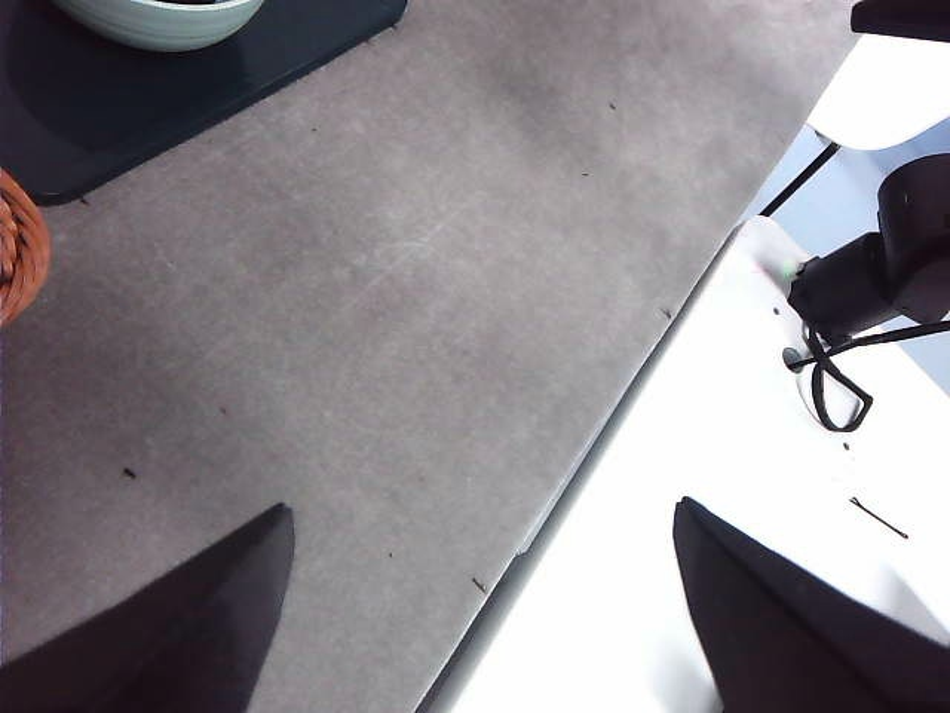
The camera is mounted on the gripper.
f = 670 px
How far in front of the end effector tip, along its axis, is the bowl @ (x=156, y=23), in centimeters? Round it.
Roughly 22 centimeters ahead of the tips.
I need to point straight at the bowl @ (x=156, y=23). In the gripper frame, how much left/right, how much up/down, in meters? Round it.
Go 0.14 meters left and 0.10 meters up.
